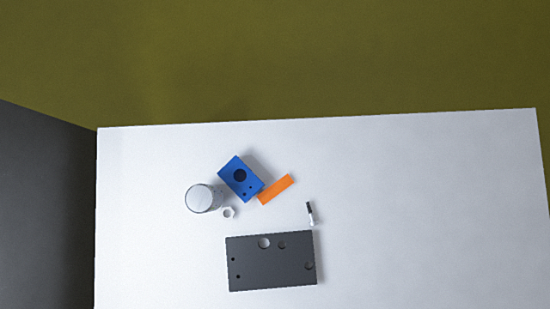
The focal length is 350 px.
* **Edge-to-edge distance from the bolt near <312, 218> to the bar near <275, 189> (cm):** 5.4
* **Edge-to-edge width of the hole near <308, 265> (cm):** 2.1
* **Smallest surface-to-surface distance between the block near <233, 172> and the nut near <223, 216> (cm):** 3.4
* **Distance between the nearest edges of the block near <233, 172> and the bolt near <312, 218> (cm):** 10.7
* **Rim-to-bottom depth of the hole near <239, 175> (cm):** 3.9
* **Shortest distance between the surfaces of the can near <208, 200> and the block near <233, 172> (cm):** 2.3
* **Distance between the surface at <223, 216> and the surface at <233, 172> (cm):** 11.3
